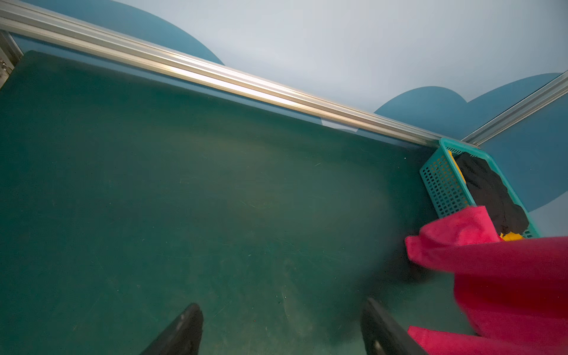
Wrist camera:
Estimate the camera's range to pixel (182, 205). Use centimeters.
approximately 32.9 cm

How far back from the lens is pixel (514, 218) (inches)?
approximately 20.1 in

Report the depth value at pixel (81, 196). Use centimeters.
approximately 28.4 cm

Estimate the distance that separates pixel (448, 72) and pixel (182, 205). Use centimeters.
approximately 64.1 cm

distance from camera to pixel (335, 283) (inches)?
approximately 14.7 in

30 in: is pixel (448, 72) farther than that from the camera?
no

